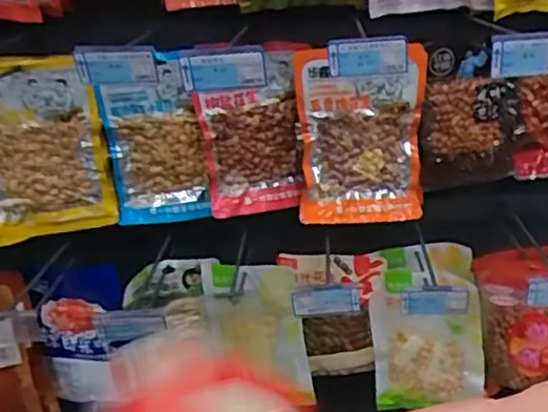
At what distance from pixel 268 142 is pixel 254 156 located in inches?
1.13

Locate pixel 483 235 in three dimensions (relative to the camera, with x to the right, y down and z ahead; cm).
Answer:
(36.5, 5.2, 114.5)

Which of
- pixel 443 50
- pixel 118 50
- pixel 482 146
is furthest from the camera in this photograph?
pixel 482 146

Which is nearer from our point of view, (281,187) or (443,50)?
(443,50)

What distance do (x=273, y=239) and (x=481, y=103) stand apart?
0.38m

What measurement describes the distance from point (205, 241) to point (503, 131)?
1.605 feet

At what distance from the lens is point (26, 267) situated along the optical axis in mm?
1024

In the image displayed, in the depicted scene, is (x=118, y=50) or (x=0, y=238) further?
(x=0, y=238)

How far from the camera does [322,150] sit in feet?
3.10

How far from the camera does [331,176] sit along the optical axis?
0.96m

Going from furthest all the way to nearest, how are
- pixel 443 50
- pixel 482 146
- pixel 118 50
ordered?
pixel 482 146 > pixel 443 50 > pixel 118 50

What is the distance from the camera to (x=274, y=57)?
94.3 cm

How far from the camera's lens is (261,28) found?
37.36 inches

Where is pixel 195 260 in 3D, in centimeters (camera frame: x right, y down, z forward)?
(-11.8, 8.2, 103.8)

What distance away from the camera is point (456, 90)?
37.56 inches

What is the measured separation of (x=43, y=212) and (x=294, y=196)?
1.206ft

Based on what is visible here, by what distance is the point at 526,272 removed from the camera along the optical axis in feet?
3.13

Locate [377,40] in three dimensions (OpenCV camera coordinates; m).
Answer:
(0.111, -0.177, 0.709)

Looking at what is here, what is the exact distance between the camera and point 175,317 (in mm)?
1071

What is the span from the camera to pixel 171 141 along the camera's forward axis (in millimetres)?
1004

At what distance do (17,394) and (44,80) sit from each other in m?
0.49

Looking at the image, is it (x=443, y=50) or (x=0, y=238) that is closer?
(x=443, y=50)

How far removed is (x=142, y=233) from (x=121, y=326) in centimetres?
22.4
